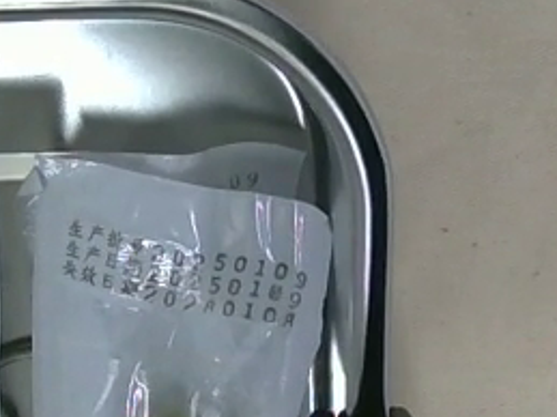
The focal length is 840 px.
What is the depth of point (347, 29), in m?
0.142
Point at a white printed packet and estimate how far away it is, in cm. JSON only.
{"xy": [179, 293], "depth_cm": 14.8}
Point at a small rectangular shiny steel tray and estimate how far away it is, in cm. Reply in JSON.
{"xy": [112, 63], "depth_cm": 14.3}
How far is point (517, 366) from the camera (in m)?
0.174
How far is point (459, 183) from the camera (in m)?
0.156
